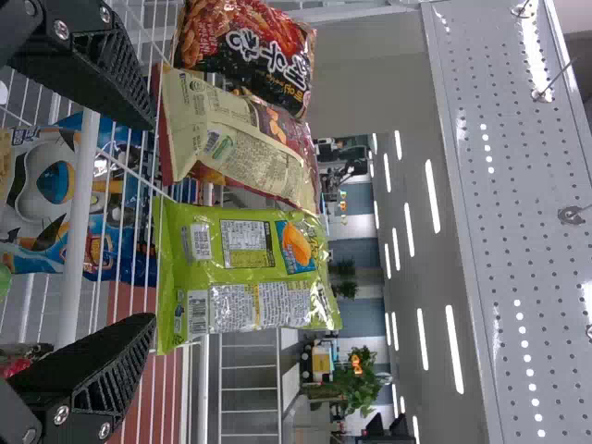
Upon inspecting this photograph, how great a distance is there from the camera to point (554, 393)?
0.403 m

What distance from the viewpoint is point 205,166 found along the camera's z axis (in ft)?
1.372

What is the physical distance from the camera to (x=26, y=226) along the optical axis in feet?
1.402

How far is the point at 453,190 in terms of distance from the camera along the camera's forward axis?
0.481 metres

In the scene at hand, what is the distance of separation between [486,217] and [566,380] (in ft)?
0.663

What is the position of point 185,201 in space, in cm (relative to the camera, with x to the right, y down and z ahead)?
(-14.9, -2.4, 47.5)

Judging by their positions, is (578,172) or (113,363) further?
(578,172)

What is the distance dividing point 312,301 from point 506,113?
367 mm

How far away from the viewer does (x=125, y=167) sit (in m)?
0.461

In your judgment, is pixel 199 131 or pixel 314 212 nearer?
pixel 199 131

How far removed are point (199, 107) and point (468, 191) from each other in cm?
35.0

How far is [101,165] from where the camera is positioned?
1.534 ft

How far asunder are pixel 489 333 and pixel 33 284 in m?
0.600

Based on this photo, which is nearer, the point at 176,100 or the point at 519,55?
the point at 176,100

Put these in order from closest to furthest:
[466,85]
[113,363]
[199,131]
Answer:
[113,363]
[199,131]
[466,85]

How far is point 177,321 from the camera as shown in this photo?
376 millimetres

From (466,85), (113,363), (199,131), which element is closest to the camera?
(113,363)

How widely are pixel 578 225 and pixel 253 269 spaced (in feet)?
1.311

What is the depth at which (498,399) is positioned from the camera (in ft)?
1.340

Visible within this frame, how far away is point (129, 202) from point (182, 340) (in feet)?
0.660

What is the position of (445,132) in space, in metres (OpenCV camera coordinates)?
(0.200, -0.121, 0.501)

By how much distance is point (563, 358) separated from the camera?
1.347 feet

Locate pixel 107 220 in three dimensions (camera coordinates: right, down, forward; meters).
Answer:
(-0.239, 0.001, 0.452)
